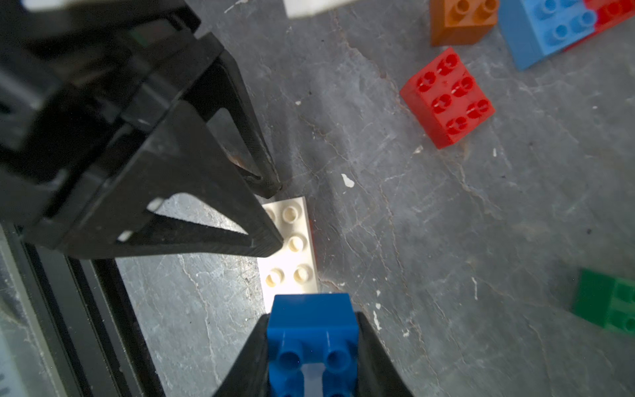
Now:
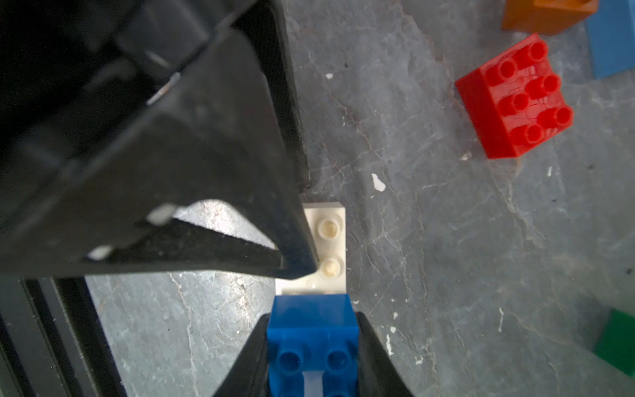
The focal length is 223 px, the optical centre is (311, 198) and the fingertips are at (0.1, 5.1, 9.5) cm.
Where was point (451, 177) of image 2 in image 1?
[408, 168]
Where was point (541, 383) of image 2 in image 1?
[525, 346]
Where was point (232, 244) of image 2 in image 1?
[214, 232]
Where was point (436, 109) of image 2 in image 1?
[387, 115]
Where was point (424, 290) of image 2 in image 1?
[400, 268]
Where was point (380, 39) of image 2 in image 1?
[334, 69]
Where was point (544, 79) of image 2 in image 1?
[461, 80]
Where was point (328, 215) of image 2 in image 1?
[288, 204]
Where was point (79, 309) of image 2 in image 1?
[120, 308]
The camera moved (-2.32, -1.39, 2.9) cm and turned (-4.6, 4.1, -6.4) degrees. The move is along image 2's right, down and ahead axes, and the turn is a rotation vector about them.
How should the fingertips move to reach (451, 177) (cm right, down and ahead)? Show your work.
Same point in image 1: (408, 168)
Lens distortion: small
With the camera's turn undone = (408, 168) rotated by (4.6, -4.1, 6.4) degrees = (394, 161)
Parallax in x = 394 − 451 = -57 px
Pixels from centre = 394 − 311 = 83 px
Depth = (focal length × move right − pixels from centre × move ahead) / parallax = (223 × (-2.32) − 83 × 2.9) / (-57) = (-517.36 − 240.7) / (-57) = -758.06 / (-57) = 13.3 cm
Right of the camera = (x − centre x) × depth / focal length = (451 − 311) × 13.3 / 223 = 8.3 cm
Down from the camera = (y − centre y) × depth / focal length = (177 − 198) × 13.3 / 223 = -1.3 cm
From the fingertips = (right, down, depth) − fingertips = (8.3, -1.3, 13.3) − (0.1, 5.1, 9.5) = (8.2, -6.4, 3.8) cm
Would the fingertips close on that exact spot? no
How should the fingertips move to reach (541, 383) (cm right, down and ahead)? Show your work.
Same point in image 1: (525, 346)
Lens distortion: small
With the camera's turn undone = (525, 346) rotated by (4.6, -4.1, 6.4) degrees = (472, 333)
Parallax in x = 472 − 541 = -69 px
Pixels from centre = 472 − 311 = 161 px
Depth = (focal length × move right − pixels from centre × move ahead) / parallax = (223 × (-2.32) − 161 × 2.9) / (-69) = (-517.36 − 466.9) / (-69) = -984.26 / (-69) = 14.3 cm
Right of the camera ≈ 14.9 cm
Down from the camera ≈ 11.2 cm
From the fingertips = (right, down, depth) − fingertips = (14.9, 11.2, 14.3) − (0.1, 5.1, 9.5) = (14.8, 6.1, 4.8) cm
Would the fingertips close on that exact spot? no
